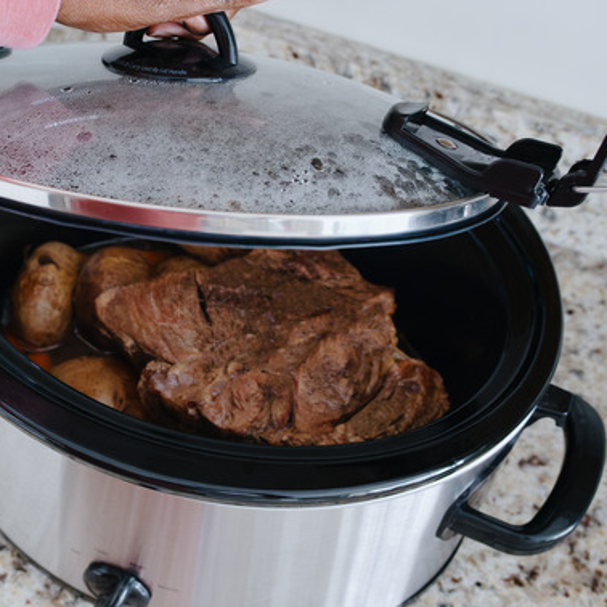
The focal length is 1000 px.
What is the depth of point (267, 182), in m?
0.399
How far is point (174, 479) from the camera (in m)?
0.393
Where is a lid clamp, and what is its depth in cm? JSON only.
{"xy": [527, 167], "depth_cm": 40.0}
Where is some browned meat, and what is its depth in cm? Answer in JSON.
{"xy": [272, 349], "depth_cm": 51.3}
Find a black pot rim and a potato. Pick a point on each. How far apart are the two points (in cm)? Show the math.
Black pot rim: at (225, 456), depth ≈ 40.2 cm
Potato: at (45, 294), depth ≈ 56.0 cm
Gap in the image plane ≈ 11.4 cm
Depth gap = 56.0 - 40.2 = 15.8 cm
Total distance = √(gap in the image plane² + depth gap²) = √(11.4² + 15.8²) = 19.5 cm
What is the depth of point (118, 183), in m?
0.393
